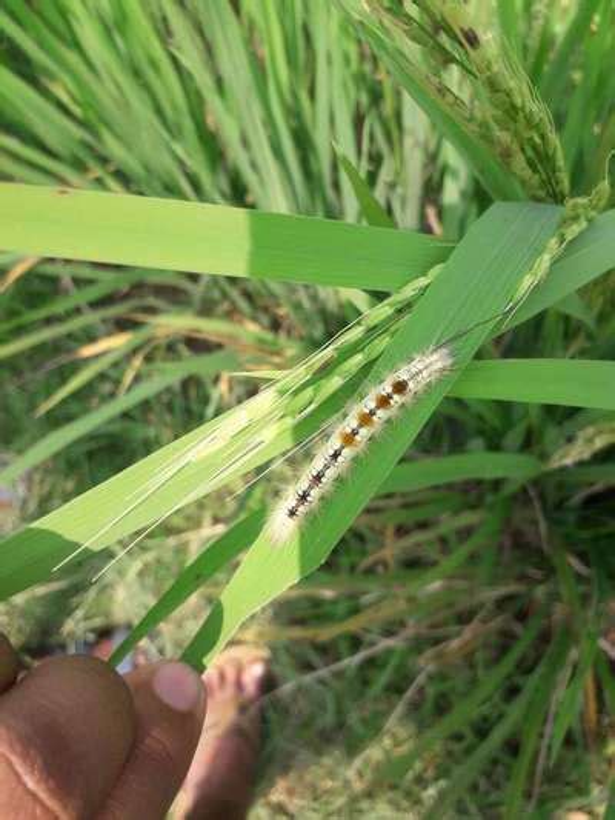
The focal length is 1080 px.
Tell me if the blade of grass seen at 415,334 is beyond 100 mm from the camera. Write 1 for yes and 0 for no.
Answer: 1
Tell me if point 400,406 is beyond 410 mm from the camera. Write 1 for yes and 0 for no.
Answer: 0
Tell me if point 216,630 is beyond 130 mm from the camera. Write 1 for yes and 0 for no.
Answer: 1
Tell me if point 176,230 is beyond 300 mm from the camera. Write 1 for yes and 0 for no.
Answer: 0
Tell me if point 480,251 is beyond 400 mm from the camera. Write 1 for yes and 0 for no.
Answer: 0
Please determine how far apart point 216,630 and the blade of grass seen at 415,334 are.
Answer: It comes to 2.7 in.
